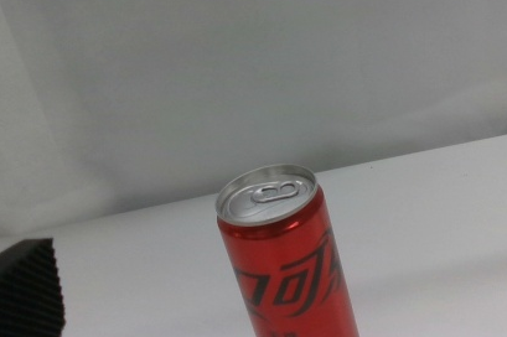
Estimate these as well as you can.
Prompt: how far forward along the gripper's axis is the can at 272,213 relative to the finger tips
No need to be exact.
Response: 5 inches

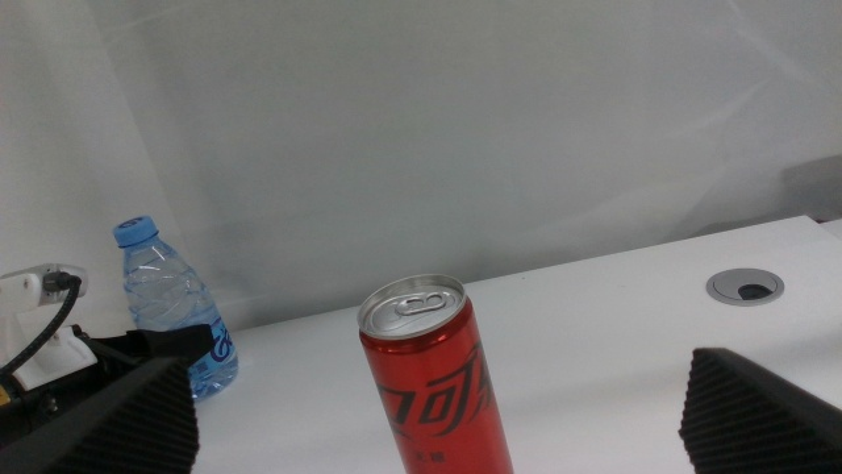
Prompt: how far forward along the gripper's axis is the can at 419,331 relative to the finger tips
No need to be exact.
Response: 5 inches

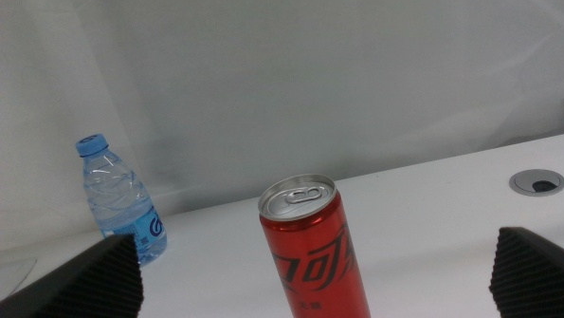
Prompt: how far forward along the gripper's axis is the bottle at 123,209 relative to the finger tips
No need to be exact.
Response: 14 inches

